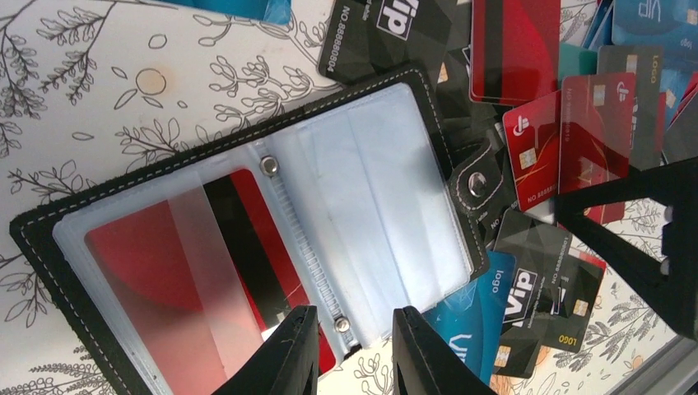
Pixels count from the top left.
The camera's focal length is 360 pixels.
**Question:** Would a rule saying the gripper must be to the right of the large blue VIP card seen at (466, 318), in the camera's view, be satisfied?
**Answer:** no

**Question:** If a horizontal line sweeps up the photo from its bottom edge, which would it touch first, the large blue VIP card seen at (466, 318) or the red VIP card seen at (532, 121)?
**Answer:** the large blue VIP card

